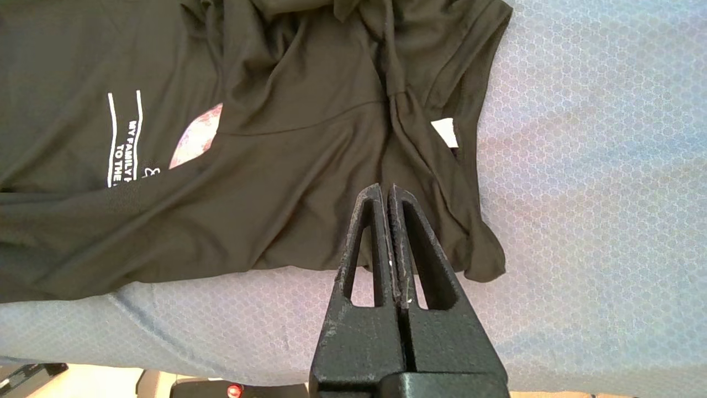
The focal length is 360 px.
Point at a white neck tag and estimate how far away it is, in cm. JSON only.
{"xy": [444, 131], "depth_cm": 27.4}
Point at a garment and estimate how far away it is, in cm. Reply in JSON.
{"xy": [276, 194], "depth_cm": 29.0}
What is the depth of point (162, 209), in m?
0.295
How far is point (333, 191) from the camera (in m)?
0.285
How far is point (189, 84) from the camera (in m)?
0.308
